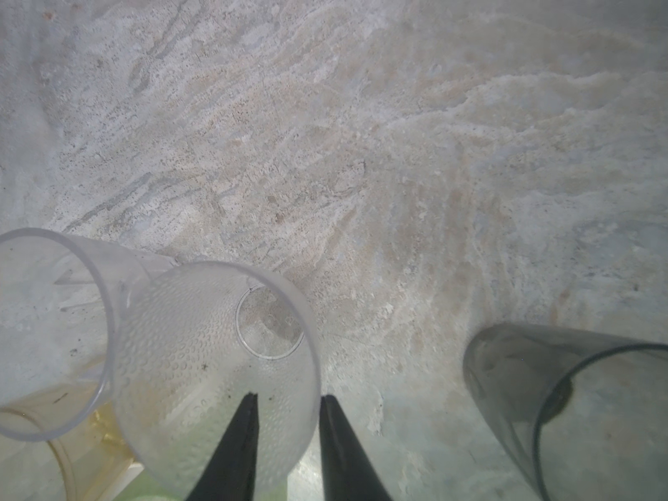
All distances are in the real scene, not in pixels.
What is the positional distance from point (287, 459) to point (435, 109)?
0.198 meters

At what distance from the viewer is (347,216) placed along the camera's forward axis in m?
0.191

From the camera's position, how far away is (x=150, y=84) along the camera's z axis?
19.3 cm

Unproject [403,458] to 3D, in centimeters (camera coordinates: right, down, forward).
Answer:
(4.2, 12.3, 18.8)

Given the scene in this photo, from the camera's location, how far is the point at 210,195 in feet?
0.627

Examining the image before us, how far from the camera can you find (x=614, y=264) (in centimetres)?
19.1

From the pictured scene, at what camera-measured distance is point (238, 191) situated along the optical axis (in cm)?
19.1

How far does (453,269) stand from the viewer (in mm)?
191

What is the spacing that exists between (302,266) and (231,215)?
6.1cm

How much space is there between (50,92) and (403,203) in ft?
0.939

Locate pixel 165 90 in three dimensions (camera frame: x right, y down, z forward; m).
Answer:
(-0.126, -0.113, 0.193)

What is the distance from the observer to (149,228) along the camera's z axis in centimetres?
19.0

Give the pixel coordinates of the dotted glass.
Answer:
(187, 347)

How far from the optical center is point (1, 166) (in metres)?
0.191

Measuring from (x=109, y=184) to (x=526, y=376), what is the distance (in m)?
0.272
